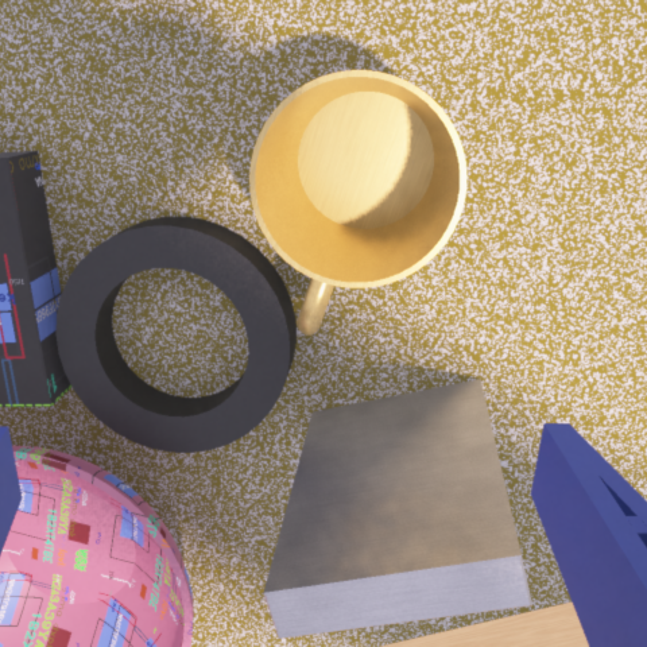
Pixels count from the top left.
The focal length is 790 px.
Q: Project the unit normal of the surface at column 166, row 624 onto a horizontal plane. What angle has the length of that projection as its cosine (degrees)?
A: approx. 41 degrees
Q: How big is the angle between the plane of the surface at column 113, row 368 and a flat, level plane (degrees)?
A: approx. 90 degrees
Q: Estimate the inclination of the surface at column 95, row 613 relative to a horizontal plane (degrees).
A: approx. 35 degrees
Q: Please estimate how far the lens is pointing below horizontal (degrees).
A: approx. 71 degrees
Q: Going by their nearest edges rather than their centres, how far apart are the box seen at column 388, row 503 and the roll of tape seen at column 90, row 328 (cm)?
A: approx. 2 cm
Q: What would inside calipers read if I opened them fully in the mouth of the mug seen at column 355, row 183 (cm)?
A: approx. 8 cm
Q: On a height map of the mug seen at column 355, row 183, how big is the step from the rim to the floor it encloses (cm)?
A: approx. 7 cm
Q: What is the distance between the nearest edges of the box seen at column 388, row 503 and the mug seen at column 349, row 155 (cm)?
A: approx. 5 cm
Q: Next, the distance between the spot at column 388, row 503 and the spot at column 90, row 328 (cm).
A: approx. 17 cm
